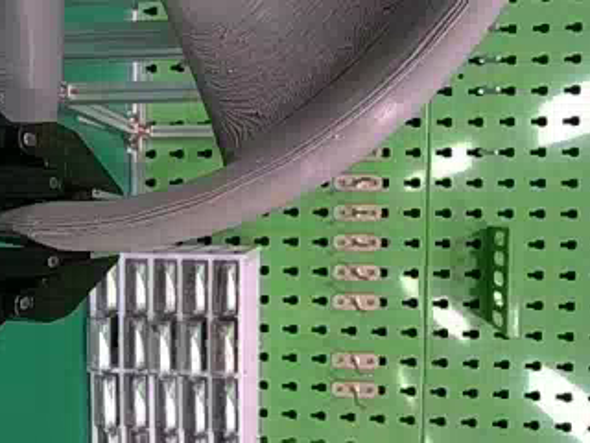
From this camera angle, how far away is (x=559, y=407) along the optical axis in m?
0.659

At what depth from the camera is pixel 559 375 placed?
658 mm

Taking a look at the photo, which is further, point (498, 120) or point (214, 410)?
point (498, 120)

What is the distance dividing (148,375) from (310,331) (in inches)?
10.64

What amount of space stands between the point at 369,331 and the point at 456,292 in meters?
0.156

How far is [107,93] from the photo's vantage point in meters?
0.504

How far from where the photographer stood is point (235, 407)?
53.3cm

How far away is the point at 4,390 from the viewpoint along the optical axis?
39.6 cm

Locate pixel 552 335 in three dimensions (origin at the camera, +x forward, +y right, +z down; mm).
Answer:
(657, 418, 185)

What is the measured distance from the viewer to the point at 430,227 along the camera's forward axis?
0.662 metres

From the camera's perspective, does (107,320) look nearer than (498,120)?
Yes

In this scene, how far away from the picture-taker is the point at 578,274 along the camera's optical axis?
2.138 feet

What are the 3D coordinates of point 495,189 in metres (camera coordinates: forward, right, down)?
(0.654, 0.323, -0.052)

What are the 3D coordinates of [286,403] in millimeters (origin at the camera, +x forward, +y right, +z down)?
(686, -15, 316)

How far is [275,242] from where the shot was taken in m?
0.676

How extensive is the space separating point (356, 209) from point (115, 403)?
464mm

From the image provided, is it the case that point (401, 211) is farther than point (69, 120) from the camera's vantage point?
Yes

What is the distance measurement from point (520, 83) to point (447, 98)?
11.6 cm

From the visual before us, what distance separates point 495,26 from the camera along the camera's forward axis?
0.643 meters

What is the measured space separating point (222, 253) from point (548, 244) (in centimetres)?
52.1

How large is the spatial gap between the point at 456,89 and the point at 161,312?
0.566 metres
